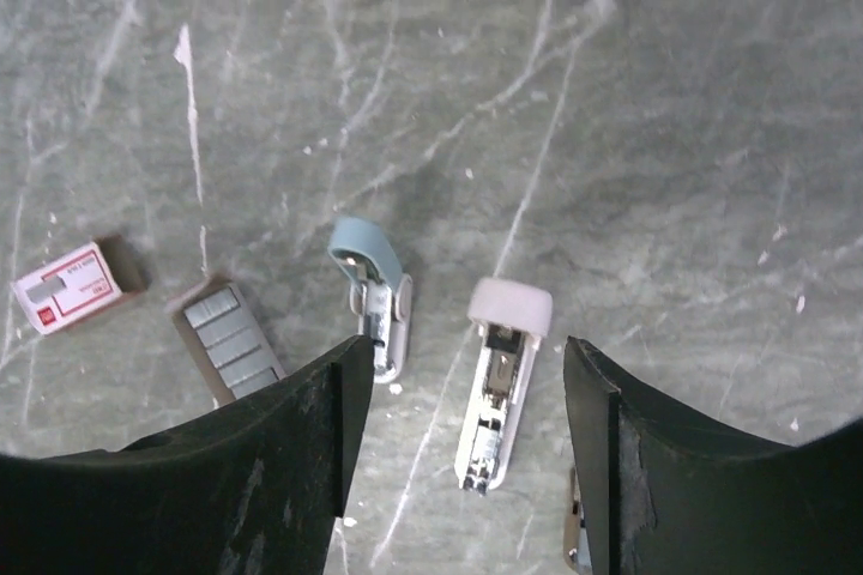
end effector lateral offset to the red-and-white box at (91, 278) (cm; count right as positive): -22.9
remaining stroke from the jaw tips to the red-and-white box at (91, 278) (cm): 11.6
